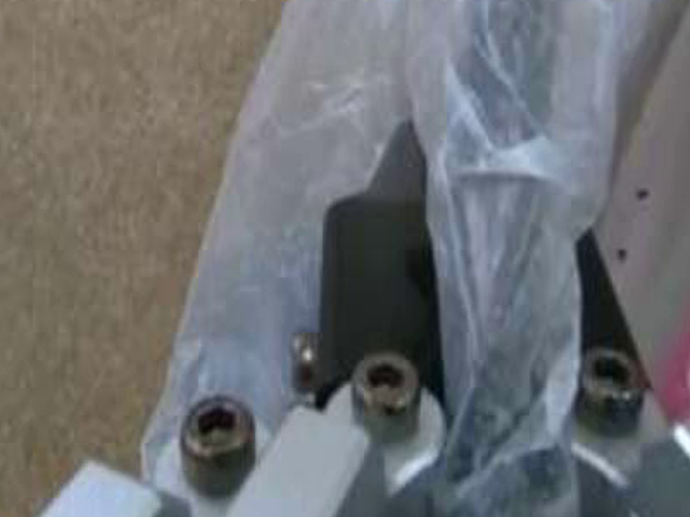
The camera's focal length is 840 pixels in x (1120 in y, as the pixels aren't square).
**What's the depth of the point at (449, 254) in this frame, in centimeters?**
10.8

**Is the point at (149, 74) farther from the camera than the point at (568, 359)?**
yes

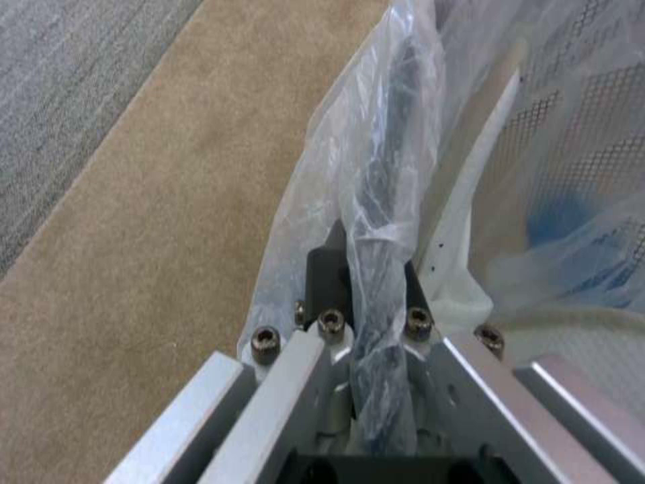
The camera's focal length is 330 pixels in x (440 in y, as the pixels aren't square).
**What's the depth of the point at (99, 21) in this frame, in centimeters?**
61.8

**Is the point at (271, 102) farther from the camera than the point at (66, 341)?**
yes

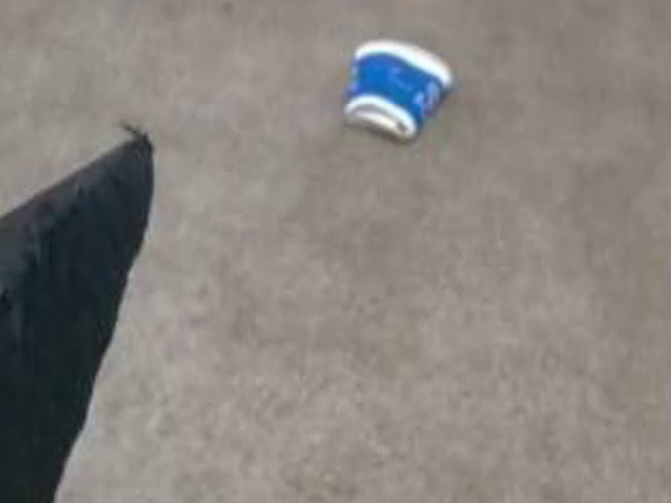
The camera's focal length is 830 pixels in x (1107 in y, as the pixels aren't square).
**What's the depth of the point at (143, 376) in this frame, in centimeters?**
65.9

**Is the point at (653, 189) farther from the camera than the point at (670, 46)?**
no

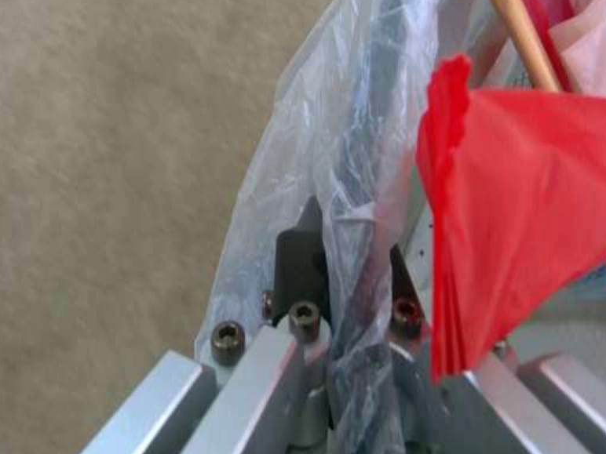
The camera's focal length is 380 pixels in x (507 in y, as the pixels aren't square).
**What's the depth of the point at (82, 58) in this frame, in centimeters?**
42.0

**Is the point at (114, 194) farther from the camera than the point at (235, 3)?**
no

